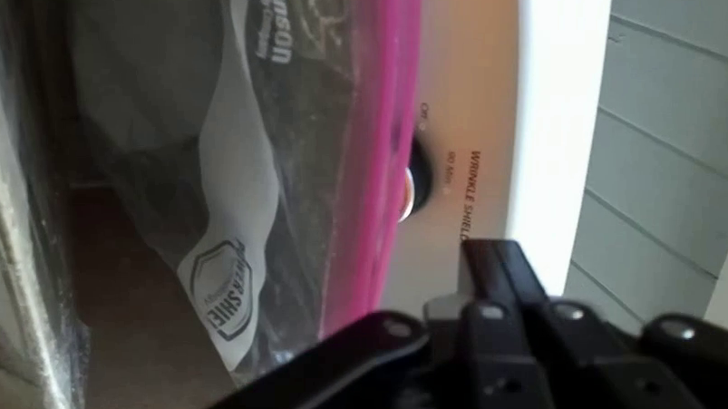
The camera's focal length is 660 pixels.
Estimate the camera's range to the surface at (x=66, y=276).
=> 270 mm.
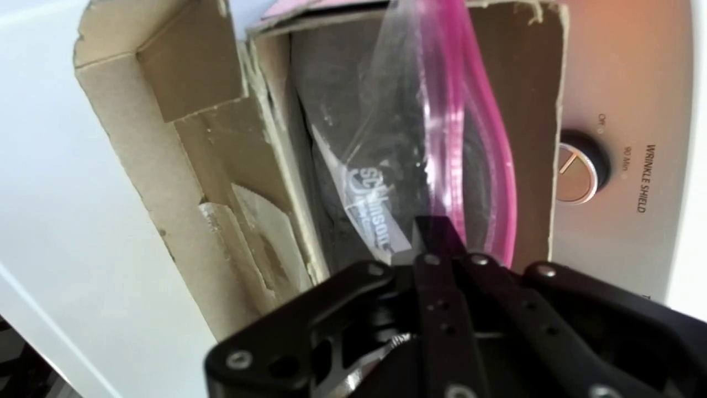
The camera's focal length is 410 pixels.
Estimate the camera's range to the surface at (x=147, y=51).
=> 181 mm.
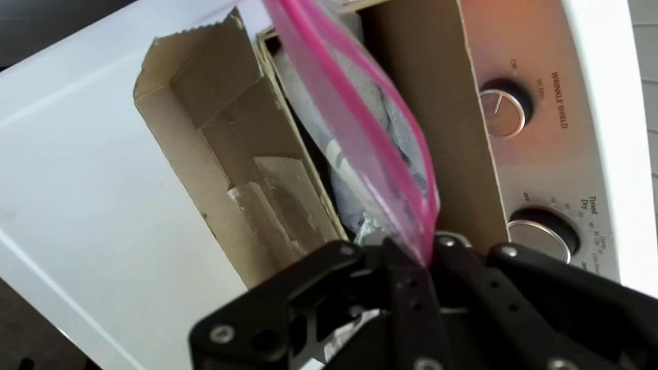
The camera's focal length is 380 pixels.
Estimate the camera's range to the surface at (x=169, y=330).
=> 493 mm.
